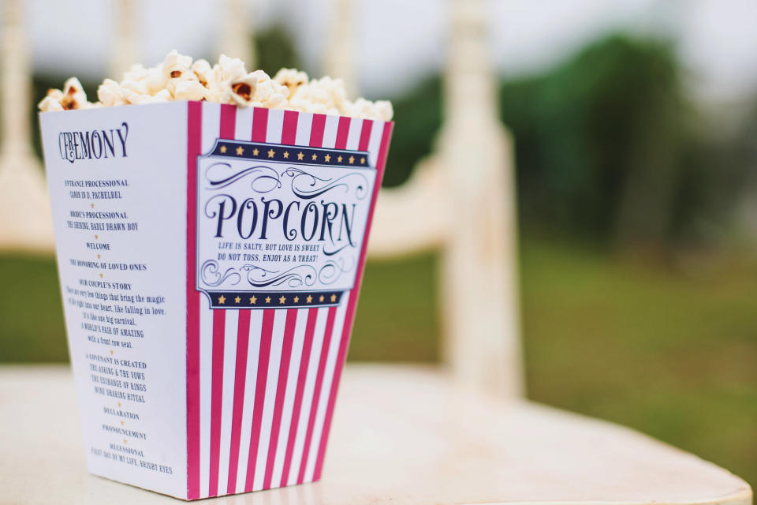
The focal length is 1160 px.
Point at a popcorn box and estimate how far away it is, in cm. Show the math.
Location: (210, 285)
Opposite edges: (201, 496), (217, 105)
Size in the image = √((217 - 201)² + (496 - 105)²) = 391 px
Real size ≈ 17.5 cm
Depth = focal length × real size / size in the image = 1160 × 17.5 / 391 = 51.9 cm
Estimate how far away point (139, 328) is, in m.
0.512
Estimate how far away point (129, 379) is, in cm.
52.2
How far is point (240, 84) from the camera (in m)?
0.485
